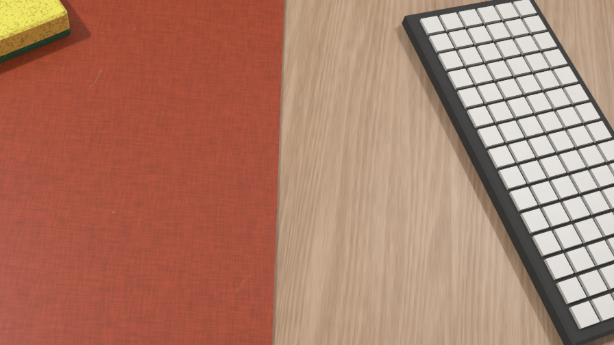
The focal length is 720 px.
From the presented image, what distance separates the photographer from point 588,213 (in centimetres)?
55.5

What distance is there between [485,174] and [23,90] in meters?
0.355

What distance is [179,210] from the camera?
51.2cm

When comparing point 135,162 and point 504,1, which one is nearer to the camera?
point 135,162

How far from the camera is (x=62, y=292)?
0.471m

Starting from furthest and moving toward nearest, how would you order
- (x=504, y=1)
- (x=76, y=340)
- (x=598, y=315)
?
(x=504, y=1) > (x=598, y=315) > (x=76, y=340)

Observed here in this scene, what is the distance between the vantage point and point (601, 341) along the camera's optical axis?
525mm

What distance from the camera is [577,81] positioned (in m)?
0.617

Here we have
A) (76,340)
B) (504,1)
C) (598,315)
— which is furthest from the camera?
(504,1)

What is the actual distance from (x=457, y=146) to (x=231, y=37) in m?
0.204

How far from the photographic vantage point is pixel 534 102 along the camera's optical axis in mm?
597

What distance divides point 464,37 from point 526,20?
0.066 metres

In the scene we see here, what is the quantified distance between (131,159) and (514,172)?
11.43 inches

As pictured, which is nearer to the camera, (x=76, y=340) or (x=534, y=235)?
(x=76, y=340)

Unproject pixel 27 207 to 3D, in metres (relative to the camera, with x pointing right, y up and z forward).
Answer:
(-0.191, -0.024, 0.494)

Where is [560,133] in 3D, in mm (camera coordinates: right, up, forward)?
(205, 31, 586)

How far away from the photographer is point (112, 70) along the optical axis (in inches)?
21.94

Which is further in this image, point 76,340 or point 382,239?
point 382,239

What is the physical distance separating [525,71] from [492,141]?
0.082 meters

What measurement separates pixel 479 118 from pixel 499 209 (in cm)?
7.7

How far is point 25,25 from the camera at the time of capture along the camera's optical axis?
530 millimetres

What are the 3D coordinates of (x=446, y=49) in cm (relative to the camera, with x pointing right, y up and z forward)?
(11.7, 10.3, 60.8)

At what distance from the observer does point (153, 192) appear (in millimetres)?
515
